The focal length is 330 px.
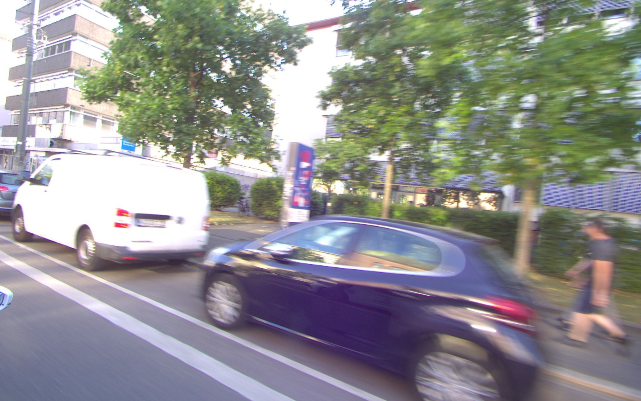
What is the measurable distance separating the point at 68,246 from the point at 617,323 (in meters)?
8.98

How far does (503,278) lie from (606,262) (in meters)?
2.84

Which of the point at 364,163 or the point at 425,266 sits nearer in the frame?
the point at 425,266

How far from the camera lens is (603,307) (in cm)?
438

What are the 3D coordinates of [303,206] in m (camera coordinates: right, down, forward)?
(-0.59, -0.10, 10.34)

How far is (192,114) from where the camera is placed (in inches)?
517

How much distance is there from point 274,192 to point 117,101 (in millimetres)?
7303

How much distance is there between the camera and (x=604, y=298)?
4.29 m

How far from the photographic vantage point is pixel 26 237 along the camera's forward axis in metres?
6.86

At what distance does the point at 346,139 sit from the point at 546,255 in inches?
280

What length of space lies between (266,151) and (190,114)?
3.25 m

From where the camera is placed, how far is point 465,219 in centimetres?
1198

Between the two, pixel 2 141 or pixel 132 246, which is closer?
pixel 132 246

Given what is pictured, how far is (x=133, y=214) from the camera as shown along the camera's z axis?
5190 mm

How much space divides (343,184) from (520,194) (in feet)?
34.9

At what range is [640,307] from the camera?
264 inches

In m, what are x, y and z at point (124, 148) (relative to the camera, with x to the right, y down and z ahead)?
(-13.26, -3.92, 22.12)

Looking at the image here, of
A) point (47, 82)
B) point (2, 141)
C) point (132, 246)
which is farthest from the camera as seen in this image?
point (2, 141)

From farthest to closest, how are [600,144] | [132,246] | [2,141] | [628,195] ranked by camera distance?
1. [2,141]
2. [628,195]
3. [600,144]
4. [132,246]

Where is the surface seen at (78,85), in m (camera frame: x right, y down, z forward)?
(-8.65, -4.26, 11.72)

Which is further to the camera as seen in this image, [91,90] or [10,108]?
[10,108]

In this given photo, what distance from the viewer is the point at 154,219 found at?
5.48m

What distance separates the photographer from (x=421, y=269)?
13.1 ft
